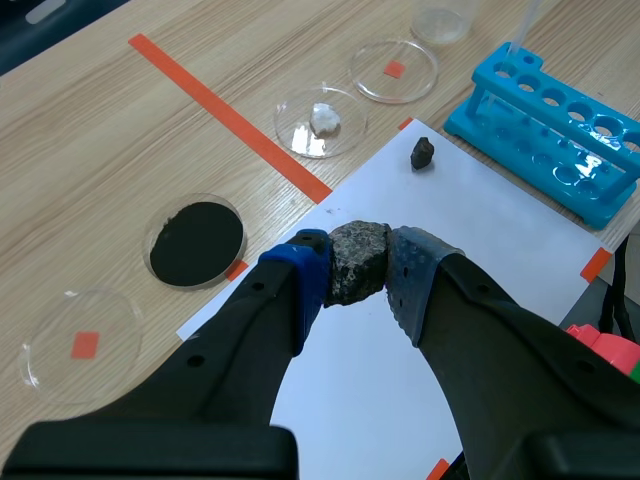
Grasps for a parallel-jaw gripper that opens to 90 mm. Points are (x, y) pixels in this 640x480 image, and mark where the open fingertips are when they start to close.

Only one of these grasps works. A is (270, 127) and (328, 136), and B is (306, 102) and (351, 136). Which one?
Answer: B

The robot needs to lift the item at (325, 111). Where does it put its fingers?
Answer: [[299, 124], [349, 121]]

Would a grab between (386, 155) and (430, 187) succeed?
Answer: No

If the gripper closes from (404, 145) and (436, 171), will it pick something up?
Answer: Yes

